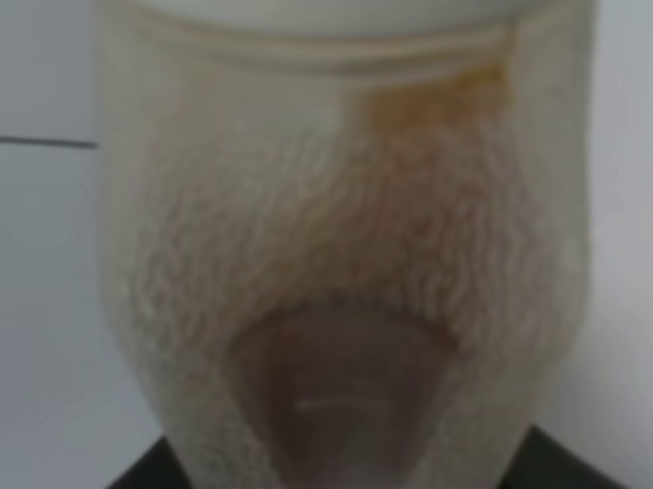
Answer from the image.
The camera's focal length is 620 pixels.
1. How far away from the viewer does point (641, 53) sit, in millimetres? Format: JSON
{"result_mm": 196}
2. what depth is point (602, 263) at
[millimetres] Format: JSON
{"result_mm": 209}
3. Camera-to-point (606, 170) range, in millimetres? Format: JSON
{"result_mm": 207}
